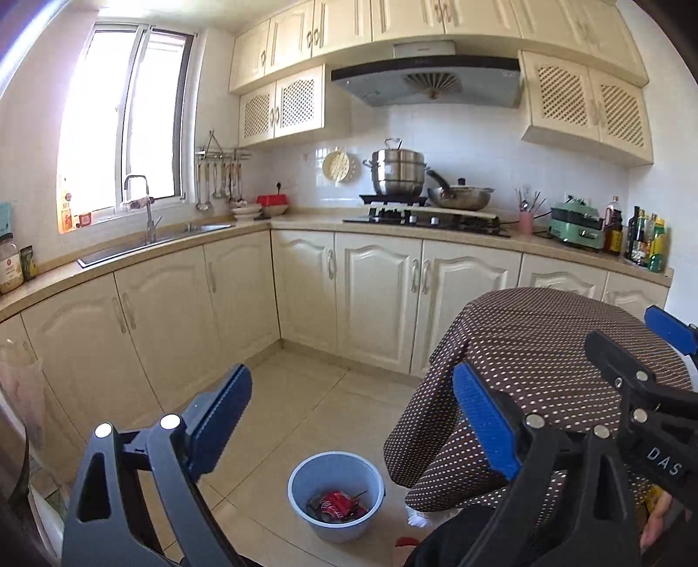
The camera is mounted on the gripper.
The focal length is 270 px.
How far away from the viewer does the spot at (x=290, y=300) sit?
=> 4.9 ft
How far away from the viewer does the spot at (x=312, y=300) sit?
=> 4.7 ft
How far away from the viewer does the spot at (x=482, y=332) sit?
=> 1.4 ft
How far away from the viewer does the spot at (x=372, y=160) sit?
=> 4.2 ft
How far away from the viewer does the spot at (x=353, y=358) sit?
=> 4.6 ft
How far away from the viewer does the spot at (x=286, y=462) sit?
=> 2.8 ft
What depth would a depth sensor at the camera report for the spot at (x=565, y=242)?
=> 2.9 ft
